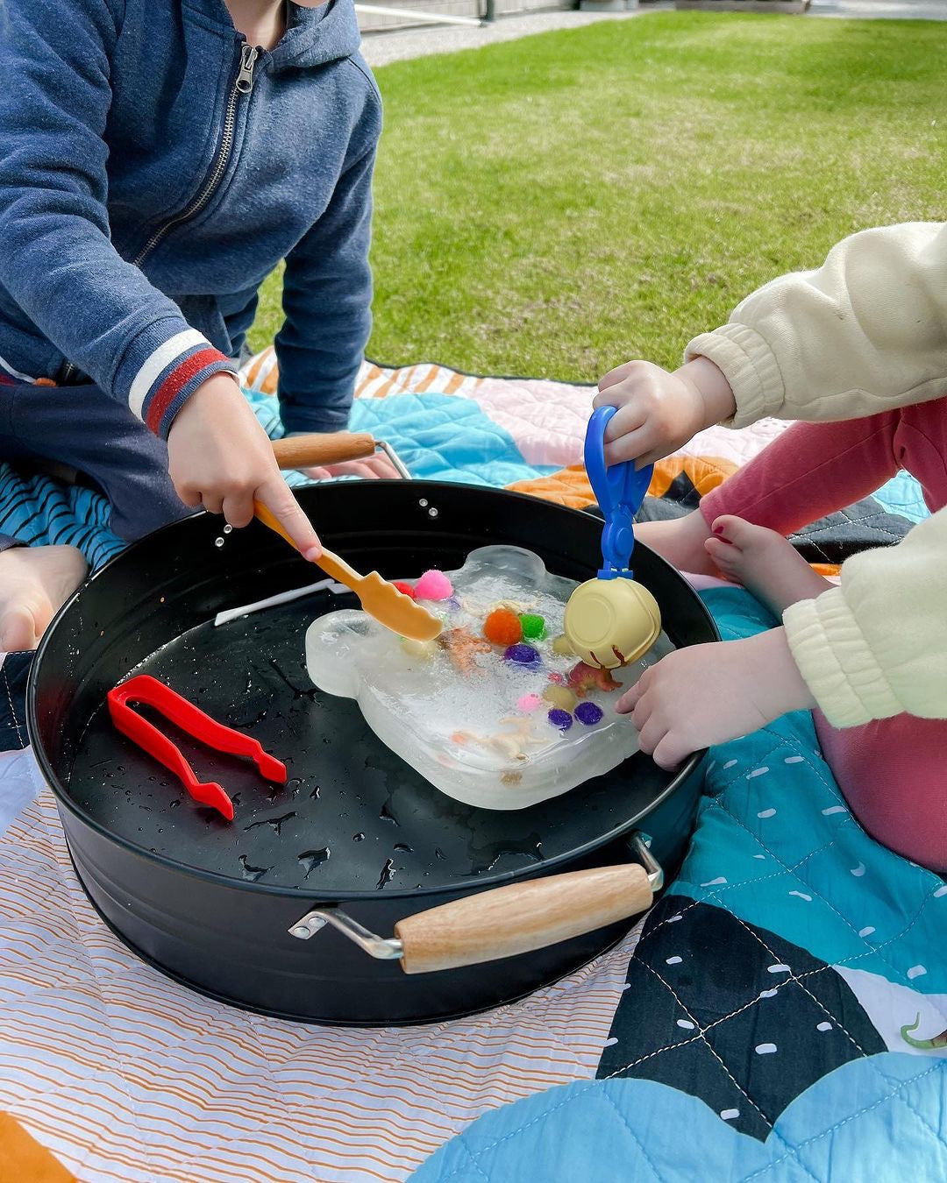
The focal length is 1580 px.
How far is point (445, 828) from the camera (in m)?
0.902
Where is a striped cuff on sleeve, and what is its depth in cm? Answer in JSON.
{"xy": [174, 378], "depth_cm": 94.5}
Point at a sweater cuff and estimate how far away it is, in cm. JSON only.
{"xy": [838, 662], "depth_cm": 83.7}
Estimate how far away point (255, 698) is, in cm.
99.3
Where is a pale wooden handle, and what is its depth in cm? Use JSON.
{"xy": [523, 917], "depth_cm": 75.0}
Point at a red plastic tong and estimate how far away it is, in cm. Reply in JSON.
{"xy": [188, 726], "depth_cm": 95.2}
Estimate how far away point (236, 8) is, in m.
1.077
